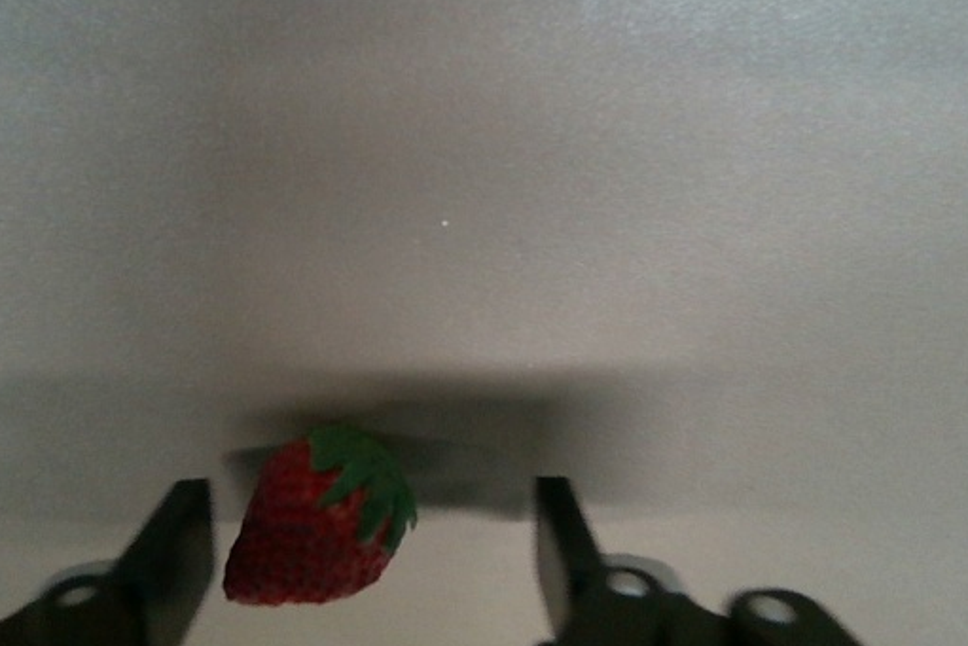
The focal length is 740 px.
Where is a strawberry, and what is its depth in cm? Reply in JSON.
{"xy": [330, 514], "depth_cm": 13.6}
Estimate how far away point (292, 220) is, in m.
0.136
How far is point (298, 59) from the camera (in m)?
0.124
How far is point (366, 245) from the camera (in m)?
0.137
